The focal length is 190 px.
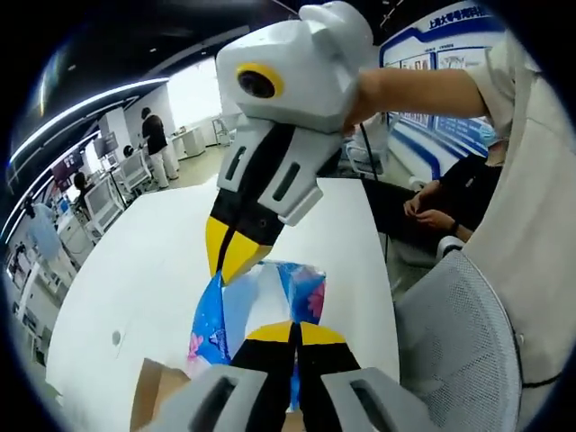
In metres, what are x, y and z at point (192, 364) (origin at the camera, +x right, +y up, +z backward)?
(-0.080, -0.098, -0.103)

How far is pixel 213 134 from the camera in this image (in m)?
3.80

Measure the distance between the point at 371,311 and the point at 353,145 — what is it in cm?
149.2

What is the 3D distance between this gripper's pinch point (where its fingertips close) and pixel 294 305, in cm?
0.6

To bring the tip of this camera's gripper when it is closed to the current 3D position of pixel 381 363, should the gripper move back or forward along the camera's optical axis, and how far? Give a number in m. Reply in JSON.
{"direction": "forward", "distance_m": 0.105}

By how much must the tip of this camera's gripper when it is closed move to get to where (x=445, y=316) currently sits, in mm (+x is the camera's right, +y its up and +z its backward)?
(217, -69, -70)

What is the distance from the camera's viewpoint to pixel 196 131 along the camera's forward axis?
135.00 inches

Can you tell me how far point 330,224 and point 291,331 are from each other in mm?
408

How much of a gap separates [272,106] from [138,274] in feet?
1.86

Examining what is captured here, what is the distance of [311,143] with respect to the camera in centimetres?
10.5

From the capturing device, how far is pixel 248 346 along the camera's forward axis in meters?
0.08

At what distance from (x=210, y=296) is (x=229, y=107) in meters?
4.56

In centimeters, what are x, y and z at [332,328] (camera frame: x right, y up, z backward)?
(5.9, -15.7, -28.9)

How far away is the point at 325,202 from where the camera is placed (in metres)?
0.56

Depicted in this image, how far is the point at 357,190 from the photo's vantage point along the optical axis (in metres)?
0.61

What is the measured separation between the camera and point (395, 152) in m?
2.69

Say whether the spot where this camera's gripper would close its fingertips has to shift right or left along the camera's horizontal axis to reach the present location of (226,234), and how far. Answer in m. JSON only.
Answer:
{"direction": "left", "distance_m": 0.045}

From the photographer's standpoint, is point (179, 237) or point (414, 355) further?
point (179, 237)

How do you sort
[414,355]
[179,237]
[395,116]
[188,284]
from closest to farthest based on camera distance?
[414,355] → [188,284] → [179,237] → [395,116]

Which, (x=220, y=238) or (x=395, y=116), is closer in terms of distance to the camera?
(x=220, y=238)

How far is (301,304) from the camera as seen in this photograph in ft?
0.44

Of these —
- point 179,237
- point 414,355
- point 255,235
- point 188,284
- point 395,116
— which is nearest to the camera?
point 255,235

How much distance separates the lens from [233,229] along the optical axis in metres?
0.12

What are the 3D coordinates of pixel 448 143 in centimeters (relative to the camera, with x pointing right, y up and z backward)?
(154.7, 92.9, -130.5)

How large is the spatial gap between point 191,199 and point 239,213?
0.69 meters

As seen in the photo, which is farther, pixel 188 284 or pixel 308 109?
pixel 188 284

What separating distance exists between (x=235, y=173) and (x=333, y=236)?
0.36 m
